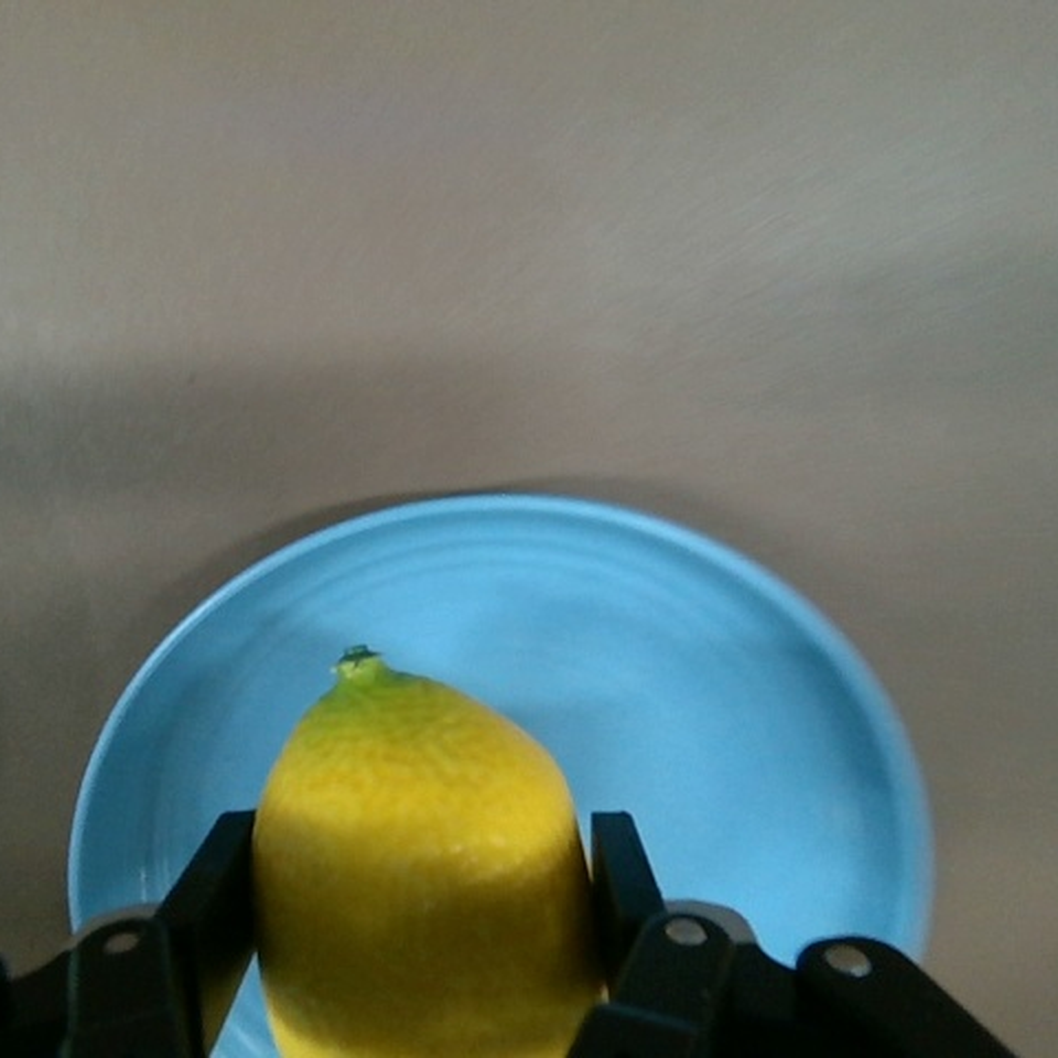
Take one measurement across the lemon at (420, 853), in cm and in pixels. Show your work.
Real size ≈ 5.5 cm
Endpoints: (254, 853), (583, 853)
Size in pixels = 583 − 254 = 329 px
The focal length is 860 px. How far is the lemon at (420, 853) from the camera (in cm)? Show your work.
Distance = focal length × real size / size in pixels = 860 × 5.5 / 329 = 14.4 cm
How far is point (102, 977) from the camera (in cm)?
10.4
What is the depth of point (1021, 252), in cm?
19.2
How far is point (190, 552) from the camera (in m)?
0.203
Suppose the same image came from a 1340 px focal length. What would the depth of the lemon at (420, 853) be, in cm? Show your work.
Distance = focal length × real size / size in pixels = 1340 × 5.5 / 329 = 22.4 cm
